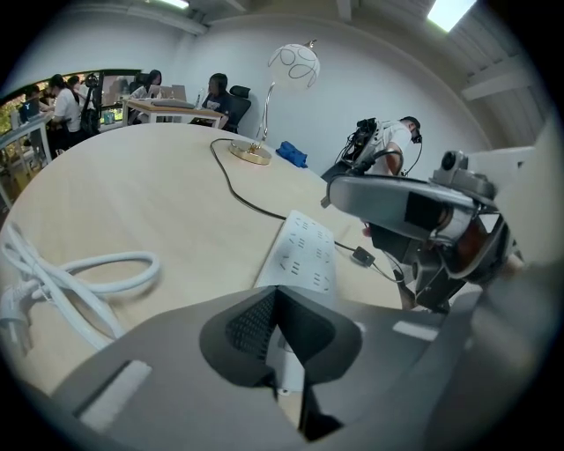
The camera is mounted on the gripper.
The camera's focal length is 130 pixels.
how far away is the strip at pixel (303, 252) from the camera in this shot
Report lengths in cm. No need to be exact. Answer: about 16 centimetres
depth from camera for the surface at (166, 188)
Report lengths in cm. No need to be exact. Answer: about 16 centimetres
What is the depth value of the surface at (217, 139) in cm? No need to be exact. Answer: about 40 centimetres
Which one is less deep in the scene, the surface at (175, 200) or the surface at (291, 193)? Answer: the surface at (175, 200)
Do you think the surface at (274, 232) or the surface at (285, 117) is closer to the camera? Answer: the surface at (274, 232)
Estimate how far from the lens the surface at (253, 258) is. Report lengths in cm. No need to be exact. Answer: about 15 centimetres
